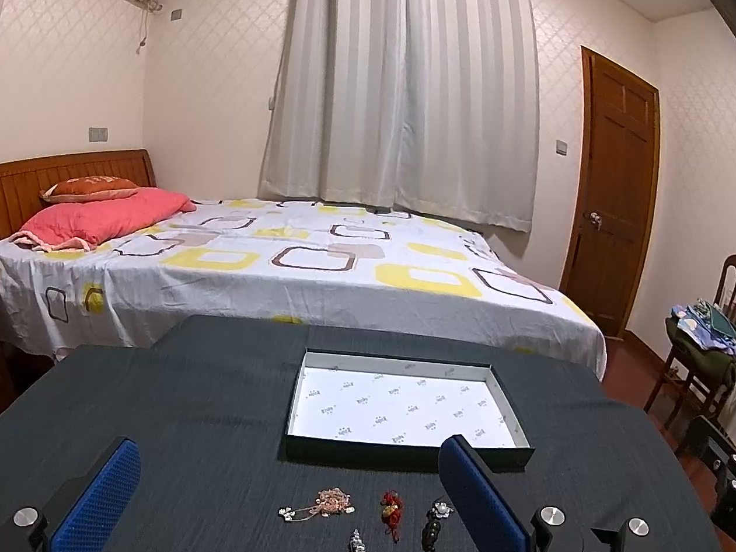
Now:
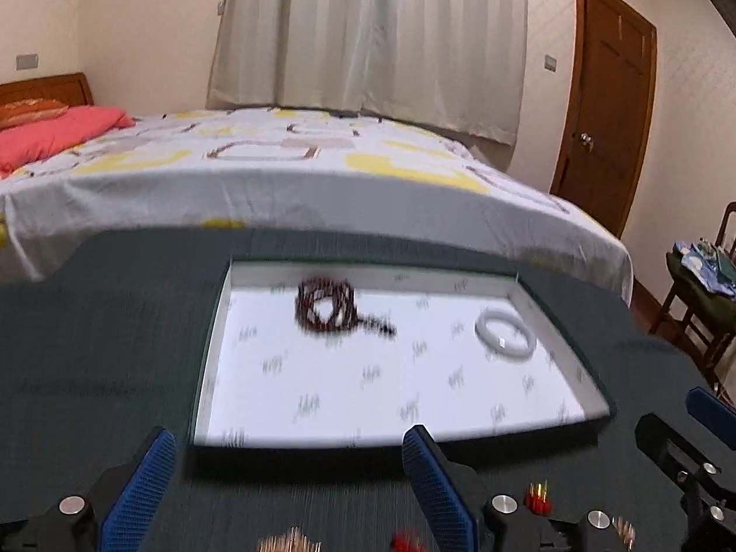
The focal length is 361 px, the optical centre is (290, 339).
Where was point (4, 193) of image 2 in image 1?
[102, 267]
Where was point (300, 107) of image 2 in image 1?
[341, 202]
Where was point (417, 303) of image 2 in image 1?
[418, 382]
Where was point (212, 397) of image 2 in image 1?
[294, 423]
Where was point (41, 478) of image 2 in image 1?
[195, 463]
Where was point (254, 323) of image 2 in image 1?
[318, 387]
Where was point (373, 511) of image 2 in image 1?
[376, 482]
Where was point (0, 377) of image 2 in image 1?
[150, 408]
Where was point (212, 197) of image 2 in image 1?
[279, 299]
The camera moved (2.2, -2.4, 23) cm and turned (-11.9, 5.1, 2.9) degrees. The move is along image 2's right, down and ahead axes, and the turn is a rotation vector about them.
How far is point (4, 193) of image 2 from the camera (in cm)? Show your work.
In image 1: (102, 267)
Lens distortion: too large to triangulate
Depth: about 55.9 cm
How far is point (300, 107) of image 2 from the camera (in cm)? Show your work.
In image 1: (341, 202)
Lens distortion: too large to triangulate
Depth: about 155.8 cm
